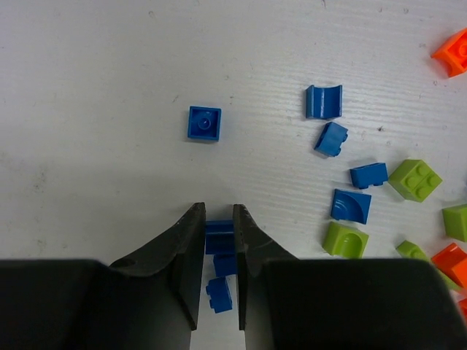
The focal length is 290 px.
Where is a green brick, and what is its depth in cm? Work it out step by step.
Location: (414, 179)
Opposite edges: (399, 165), (428, 194)
Size in the image = √((428 − 399)² + (194 − 165)²) = 41 px
Actual size ≈ 2.0 cm
Depth = focal length × actual size / size in the image = 290 × 2.0 / 41 = 14.1 cm
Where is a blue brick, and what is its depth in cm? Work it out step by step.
Location: (372, 174)
Opposite edges: (352, 179), (387, 172)
Size in the image = √((387 − 352)² + (179 − 172)²) = 36 px
Actual size ≈ 1.8 cm
Depth = focal length × actual size / size in the image = 290 × 1.8 / 36 = 14.5 cm
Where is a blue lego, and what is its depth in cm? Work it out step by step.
Location: (333, 136)
Opposite edges: (324, 154), (338, 126)
Size in the image = √((338 − 324)² + (154 − 126)²) = 31 px
Actual size ≈ 1.6 cm
Depth = focal length × actual size / size in the image = 290 × 1.6 / 31 = 15.0 cm
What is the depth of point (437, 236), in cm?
15.6
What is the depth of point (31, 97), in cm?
14.8
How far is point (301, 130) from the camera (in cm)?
15.1
